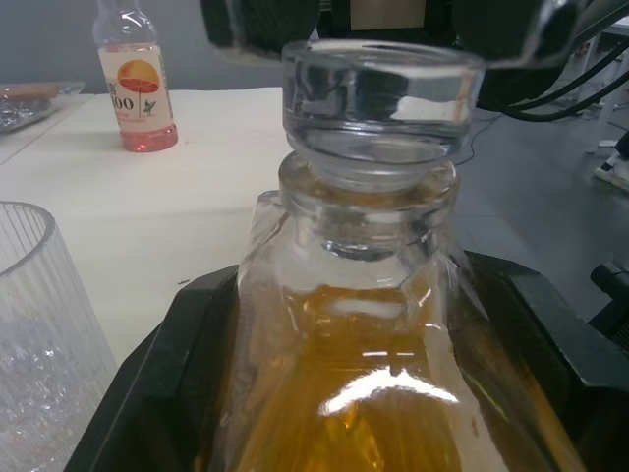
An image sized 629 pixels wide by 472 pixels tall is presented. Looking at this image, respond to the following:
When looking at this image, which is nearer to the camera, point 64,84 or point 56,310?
point 56,310

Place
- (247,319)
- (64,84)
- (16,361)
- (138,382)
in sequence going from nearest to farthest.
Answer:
(138,382) → (247,319) → (16,361) → (64,84)

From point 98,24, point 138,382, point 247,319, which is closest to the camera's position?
point 138,382

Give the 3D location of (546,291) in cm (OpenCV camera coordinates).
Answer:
(4.2, 1.0, 6.9)

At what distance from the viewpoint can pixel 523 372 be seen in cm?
6.5

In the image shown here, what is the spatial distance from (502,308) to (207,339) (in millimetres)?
54

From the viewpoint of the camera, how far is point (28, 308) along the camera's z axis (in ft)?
0.40

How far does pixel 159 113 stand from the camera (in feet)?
1.40

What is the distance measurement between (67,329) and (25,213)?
1.90 inches

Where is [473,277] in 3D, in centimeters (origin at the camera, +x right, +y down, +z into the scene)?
(3.2, 0.9, 7.8)

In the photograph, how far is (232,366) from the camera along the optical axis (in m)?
0.07

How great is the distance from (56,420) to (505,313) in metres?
0.16

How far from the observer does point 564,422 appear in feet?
0.20

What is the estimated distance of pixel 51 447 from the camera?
5.69 inches

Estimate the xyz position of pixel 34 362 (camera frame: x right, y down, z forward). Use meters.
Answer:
(-0.093, 0.042, 0.128)

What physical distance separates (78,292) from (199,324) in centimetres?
10.6

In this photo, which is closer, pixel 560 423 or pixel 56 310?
pixel 560 423

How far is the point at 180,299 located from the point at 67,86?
0.65m

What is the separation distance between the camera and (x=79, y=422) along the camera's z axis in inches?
5.93

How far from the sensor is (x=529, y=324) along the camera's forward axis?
0.212ft

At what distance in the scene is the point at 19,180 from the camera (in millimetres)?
372

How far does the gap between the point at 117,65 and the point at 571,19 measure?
1.399 ft
